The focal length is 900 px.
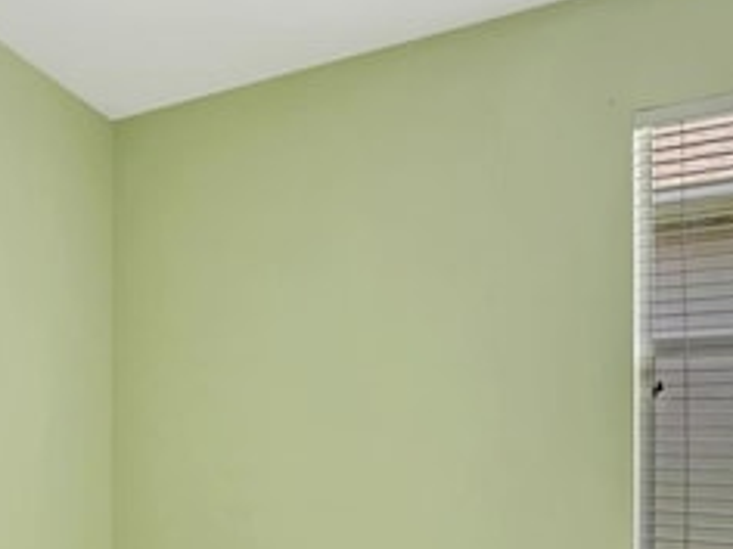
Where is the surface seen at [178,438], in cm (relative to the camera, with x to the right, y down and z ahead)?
(-75, 66, 347)

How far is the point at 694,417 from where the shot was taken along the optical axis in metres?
2.71

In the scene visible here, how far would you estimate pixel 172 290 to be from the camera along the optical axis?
358 centimetres

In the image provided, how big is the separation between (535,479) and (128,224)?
1.93 metres

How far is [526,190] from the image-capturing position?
299 centimetres

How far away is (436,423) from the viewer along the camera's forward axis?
119 inches

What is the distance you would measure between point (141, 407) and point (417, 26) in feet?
5.71

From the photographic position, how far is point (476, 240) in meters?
3.04

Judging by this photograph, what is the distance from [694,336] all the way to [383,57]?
138cm

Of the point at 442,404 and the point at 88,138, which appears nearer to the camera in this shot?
the point at 442,404

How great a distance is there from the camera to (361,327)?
10.4ft

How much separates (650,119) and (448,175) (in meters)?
0.60

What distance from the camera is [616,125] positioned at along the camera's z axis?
115 inches

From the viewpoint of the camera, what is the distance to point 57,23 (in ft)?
10.3

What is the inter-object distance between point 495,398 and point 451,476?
0.29 metres

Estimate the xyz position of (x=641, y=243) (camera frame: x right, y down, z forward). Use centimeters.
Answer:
(77, -6, 285)

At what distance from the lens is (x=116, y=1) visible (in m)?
2.99

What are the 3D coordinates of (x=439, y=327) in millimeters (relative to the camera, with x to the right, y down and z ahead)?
(222, 189, 3060)

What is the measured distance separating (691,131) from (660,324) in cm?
54
